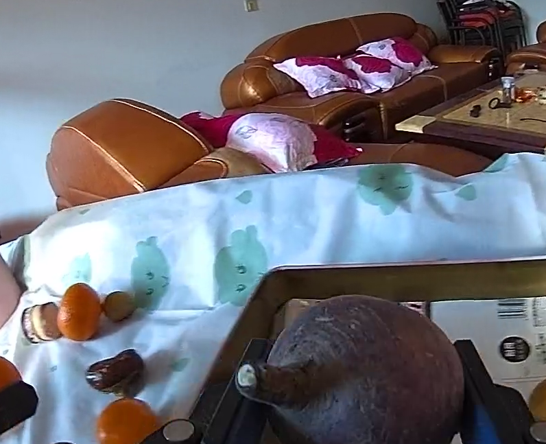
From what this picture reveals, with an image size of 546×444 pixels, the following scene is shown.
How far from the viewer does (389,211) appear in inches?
10.93

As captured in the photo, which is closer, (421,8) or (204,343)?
(204,343)

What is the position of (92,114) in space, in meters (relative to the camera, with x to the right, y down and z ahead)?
(-0.644, -0.369, 1.348)

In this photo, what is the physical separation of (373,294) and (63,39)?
2425 millimetres

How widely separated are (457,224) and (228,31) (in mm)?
2729

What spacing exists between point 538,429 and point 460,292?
17.6cm

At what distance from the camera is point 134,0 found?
86.40 inches

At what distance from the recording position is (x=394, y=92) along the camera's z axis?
2.387 m

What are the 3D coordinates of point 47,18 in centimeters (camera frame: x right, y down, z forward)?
(-131.7, -111.5, 192.1)

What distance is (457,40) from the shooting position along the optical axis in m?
3.543

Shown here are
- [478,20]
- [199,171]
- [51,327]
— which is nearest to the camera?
[51,327]

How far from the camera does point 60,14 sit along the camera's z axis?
195.9 cm

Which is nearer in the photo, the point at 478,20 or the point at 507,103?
the point at 507,103

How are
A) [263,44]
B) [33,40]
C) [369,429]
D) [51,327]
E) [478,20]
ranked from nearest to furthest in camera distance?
[369,429] → [51,327] → [33,40] → [263,44] → [478,20]

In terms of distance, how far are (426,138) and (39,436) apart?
5.169 ft

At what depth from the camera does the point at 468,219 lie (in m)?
0.253

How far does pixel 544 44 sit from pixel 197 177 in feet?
10.949

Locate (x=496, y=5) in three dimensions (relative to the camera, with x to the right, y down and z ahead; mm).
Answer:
(1964, -2078, 3150)

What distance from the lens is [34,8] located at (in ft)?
6.080

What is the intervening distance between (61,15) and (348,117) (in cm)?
174.0

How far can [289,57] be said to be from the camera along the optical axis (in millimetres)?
2606

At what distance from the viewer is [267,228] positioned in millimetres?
320
